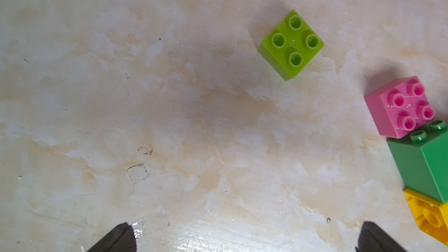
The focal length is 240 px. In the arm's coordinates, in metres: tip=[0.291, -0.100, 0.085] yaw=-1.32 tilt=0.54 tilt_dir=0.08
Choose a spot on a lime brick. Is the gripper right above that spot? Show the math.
Lime brick: at (292, 45)
Spot straight below the gripper: (232, 186)
Error right in the picture ≈ 0.038 m
Error up in the picture ≈ 0.090 m
Picture right, in the arm's axes = (cos(yaw), sin(yaw)) = (cos(-1.32), sin(-1.32)) = (0.248, -0.969)
Picture up, in the arm's axes = (-sin(yaw), cos(yaw)) = (0.969, 0.248)
Move = error right × picture right + error up × picture up = 0.038 × (0.248, -0.969) + 0.090 × (0.969, 0.248) = (0.097, -0.015) m
Target = tip + move = (0.291, -0.100) + (0.097, -0.015) = (0.388, -0.115) m
Distance to move = √(0.097² + (-0.015)²) = 0.098 m
Lined up (within 0.02 m)? 0.098 ≥ 0.02, so no
